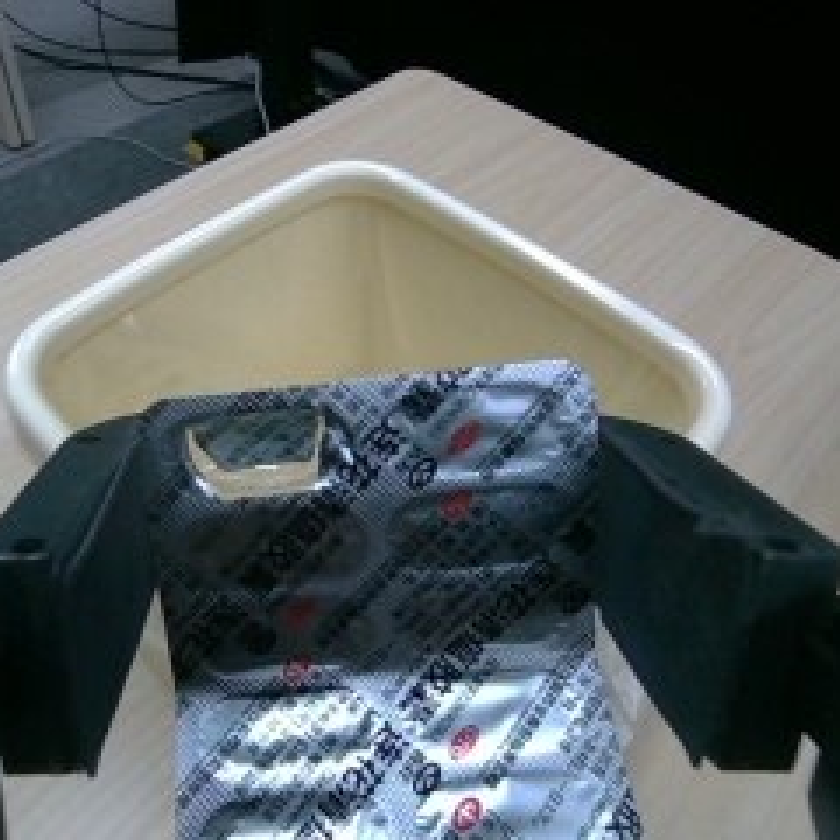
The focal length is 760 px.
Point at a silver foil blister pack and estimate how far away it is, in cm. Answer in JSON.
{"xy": [369, 505], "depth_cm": 9.6}
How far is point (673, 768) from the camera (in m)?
0.29
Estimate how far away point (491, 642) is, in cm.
9.8
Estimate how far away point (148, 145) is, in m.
1.68
